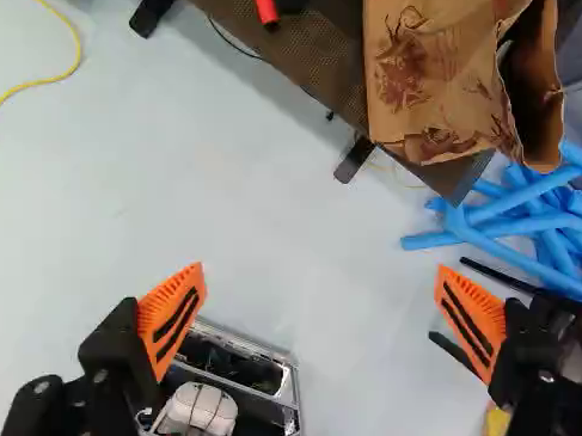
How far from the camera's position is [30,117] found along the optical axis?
104.7 cm

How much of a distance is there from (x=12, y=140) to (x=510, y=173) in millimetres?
1844

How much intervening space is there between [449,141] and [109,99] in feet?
3.765

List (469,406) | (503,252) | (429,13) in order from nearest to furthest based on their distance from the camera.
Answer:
(429,13) → (503,252) → (469,406)

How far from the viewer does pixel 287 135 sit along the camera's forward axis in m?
1.111

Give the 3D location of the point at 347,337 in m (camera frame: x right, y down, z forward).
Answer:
(0.242, 0.513, 1.213)

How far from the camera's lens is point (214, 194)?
44.08 inches

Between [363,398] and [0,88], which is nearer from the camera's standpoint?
[0,88]

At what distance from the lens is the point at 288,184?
3.713ft

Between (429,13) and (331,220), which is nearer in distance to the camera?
(429,13)

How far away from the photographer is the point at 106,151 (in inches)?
42.41

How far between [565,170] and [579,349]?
683 millimetres

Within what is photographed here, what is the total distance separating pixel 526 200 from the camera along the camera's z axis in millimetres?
1008

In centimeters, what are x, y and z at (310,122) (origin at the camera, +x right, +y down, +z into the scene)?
(7.6, -37.5, 111.0)

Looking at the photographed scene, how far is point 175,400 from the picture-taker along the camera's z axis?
0.691 meters

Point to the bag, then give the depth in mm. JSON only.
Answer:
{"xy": [435, 68], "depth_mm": 355}

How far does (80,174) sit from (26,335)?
2.034 ft

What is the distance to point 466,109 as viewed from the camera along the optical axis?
0.787ft

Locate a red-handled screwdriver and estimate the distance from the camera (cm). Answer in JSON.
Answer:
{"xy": [265, 0], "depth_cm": 42.8}
